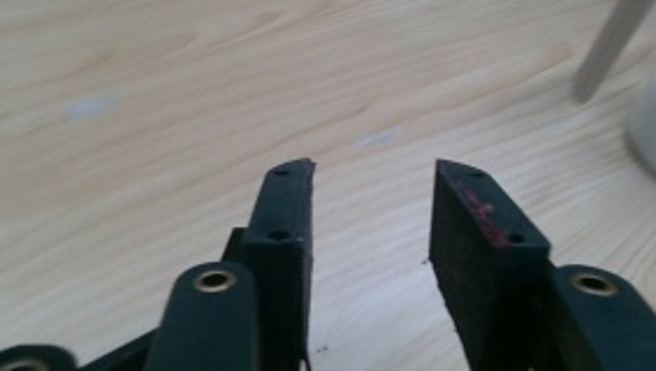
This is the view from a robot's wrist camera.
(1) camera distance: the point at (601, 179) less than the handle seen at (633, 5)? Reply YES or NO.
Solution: NO
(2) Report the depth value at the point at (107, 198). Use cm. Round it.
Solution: 19 centimetres, roughly.
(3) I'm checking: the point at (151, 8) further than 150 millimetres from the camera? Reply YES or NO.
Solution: YES
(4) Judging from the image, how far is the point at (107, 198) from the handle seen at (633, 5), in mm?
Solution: It's about 202 millimetres.
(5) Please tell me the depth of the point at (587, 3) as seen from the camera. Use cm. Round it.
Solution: About 31 centimetres.
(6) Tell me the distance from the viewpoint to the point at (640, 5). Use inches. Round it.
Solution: I'd say 7 inches.
